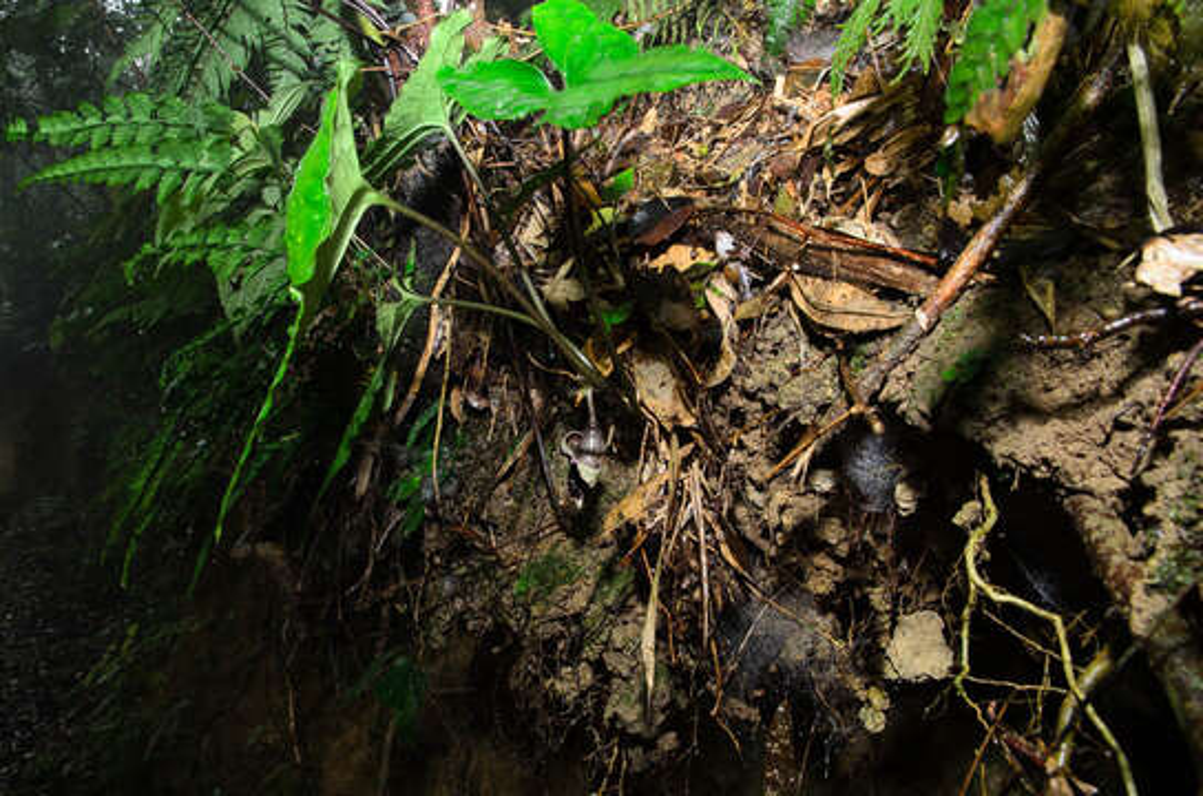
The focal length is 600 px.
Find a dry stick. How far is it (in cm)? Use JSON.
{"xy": [989, 233], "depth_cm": 31.0}
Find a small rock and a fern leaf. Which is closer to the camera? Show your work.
Small rock: pixel (918, 648), depth: about 34.8 cm
Fern leaf: pixel (129, 122), depth: about 44.8 cm
Comparison: 34.8 < 44.8
Closer: small rock
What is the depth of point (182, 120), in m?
0.47
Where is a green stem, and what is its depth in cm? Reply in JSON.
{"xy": [507, 288], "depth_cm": 33.6}
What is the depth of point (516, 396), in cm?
45.8
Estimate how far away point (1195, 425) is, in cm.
25.8
